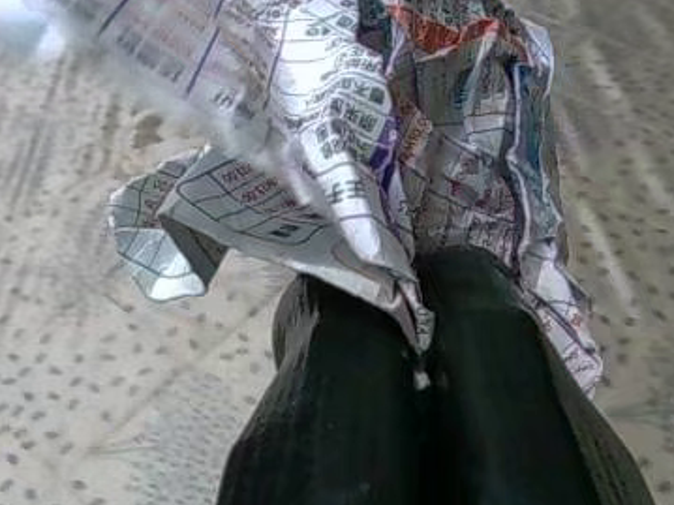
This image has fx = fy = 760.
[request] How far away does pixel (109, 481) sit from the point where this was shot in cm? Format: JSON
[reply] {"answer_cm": 42.6}
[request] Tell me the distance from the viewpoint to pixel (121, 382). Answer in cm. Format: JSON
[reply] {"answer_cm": 46.6}
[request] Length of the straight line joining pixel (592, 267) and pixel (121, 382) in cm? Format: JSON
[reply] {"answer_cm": 31.5}
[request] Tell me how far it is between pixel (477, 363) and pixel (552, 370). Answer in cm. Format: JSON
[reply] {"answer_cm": 0.7}
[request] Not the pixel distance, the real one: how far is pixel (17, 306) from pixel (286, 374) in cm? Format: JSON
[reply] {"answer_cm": 48.8}
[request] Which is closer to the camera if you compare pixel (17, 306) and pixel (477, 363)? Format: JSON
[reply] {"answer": "pixel (477, 363)"}
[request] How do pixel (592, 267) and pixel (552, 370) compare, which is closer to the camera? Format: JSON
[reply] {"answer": "pixel (552, 370)"}
